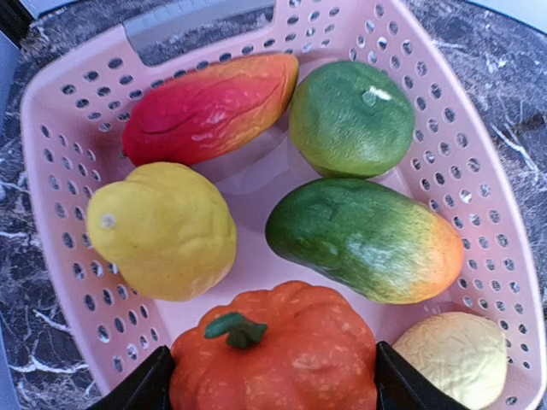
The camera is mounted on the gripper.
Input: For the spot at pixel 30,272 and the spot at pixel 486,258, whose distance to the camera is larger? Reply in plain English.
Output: The spot at pixel 30,272, by depth.
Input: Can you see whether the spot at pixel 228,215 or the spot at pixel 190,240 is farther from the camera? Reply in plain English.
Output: The farther one is the spot at pixel 228,215.
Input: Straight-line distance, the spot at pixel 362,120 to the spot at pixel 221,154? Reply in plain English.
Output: That's roughly 79 millimetres.
